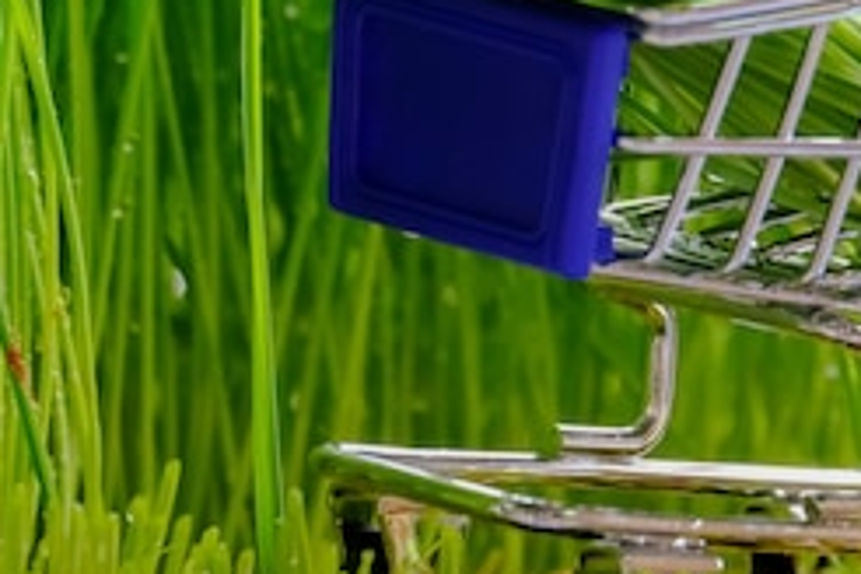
Depth of the blue plastic front panel at column 474, row 113 from the viewer?
[A] 203.7 cm
[B] 49.0 cm
[C] 99.9 cm
Answer: [B]
Which one is deeper in the image, the point at column 470, row 299 or the point at column 474, row 134?
[A] the point at column 470, row 299
[B] the point at column 474, row 134
Answer: [A]
Check whether the distance from the camera to the point at column 575, row 320 is below 100 cm.
[A] Yes
[B] No
Answer: [A]
Guess how far the point at column 323, row 295 is from the lens.
[A] 62.7 cm
[B] 203.5 cm
[C] 34.8 cm
[D] 112.9 cm
Answer: [A]
